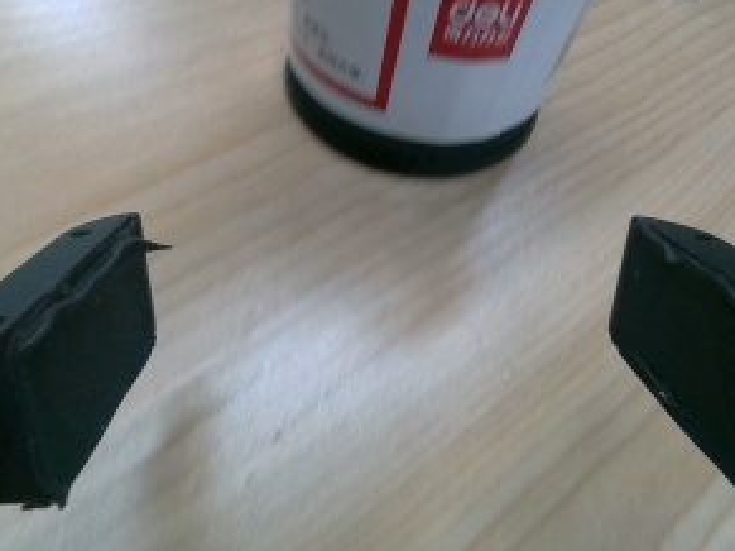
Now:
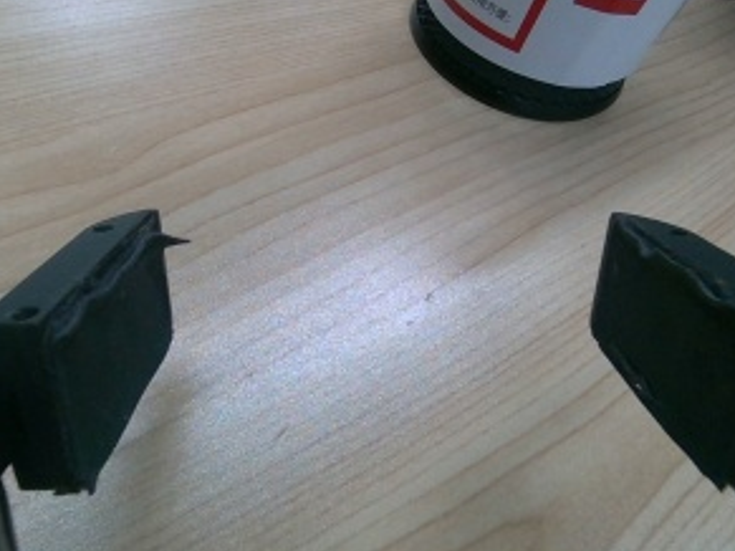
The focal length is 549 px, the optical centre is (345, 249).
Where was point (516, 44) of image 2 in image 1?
[380, 104]
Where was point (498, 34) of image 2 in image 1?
[359, 94]
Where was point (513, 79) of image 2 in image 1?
[392, 140]
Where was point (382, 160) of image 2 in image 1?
[237, 260]
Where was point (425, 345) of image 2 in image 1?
[270, 503]
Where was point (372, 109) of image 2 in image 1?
[231, 196]
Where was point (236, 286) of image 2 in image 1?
hidden
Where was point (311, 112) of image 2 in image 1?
[157, 211]
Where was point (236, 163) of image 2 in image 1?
hidden
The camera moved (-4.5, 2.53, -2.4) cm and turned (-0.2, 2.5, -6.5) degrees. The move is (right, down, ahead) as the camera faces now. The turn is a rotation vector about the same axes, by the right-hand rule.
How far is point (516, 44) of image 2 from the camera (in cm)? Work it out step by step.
Match in image 1: (380, 104)
Lens distortion: small
Without the rotation = (380, 104) rotated by (0.2, -2.5, 6.5) degrees = (372, 106)
Disparity in x = 372 − 516 = -144 px
Pixels from centre = 372 − 345 = 27 px
Depth = (focal length × move right − pixels from centre × move ahead) ÷ disparity = (549 × (-4.5) − 27 × (-2.4)) ÷ (-144) = (-2470.5 − (-64.8)) ÷ (-144) = -2405.7 ÷ (-144) = 16.7 cm
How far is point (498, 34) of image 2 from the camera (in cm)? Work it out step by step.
Match in image 1: (359, 94)
Lens distortion: small
Without the rotation = (359, 94) rotated by (0.2, -2.5, 6.5) degrees = (353, 93)
Disparity in x = 353 − 498 = -145 px
Pixels from centre = 353 − 345 = 8 px
Depth = (focal length × move right − pixels from centre × move ahead) ÷ disparity = (549 × (-4.5) − 8 × (-2.4)) ÷ (-145) = (-2470.5 − (-19.2)) ÷ (-145) = -2451.3 ÷ (-145) = 16.9 cm
